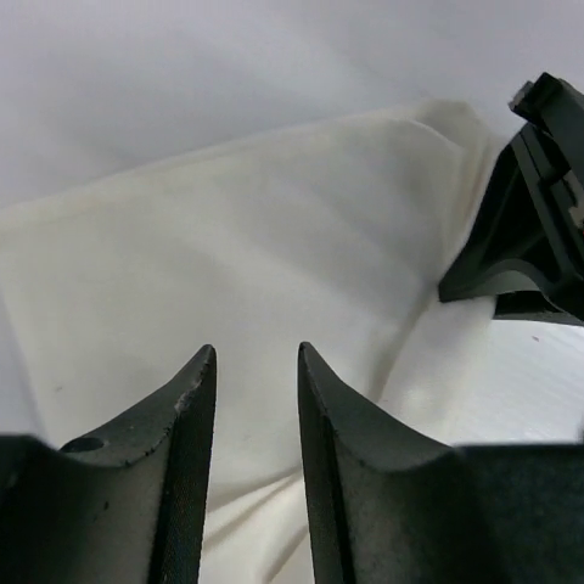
[request] Guess how far the plain white soft cloth napkin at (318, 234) is from the lens. Roughly is fine.
[reply] 23 cm
[request] Which way to the plain white soft cloth napkin from the tool tip, left or right?
[reply] Right
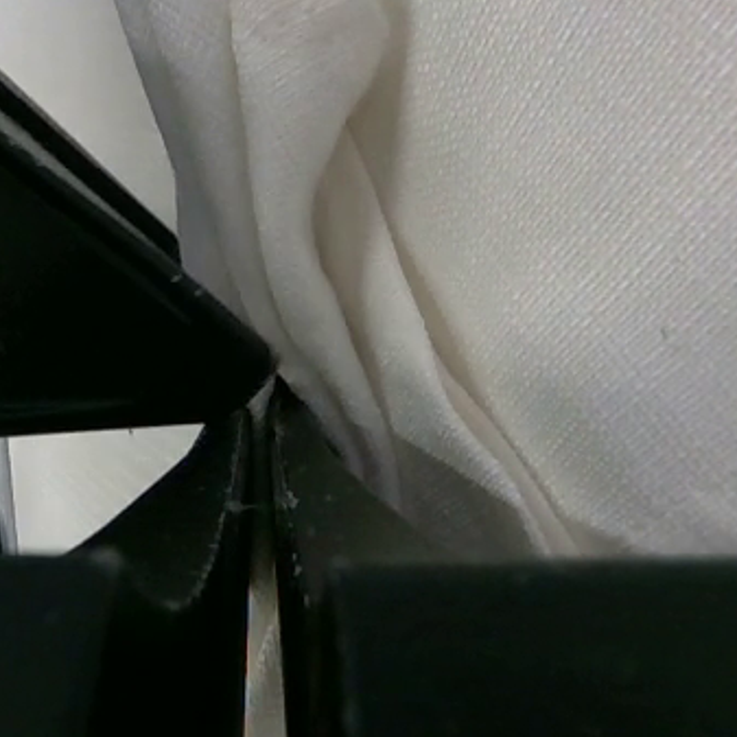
[request] Guess how far the cloth at (574, 158) is from the lens. Roughly is fine.
[reply] 10 cm
[request] Which way to the cloth at (574, 158) from the tool tip, left or right?
[reply] Right
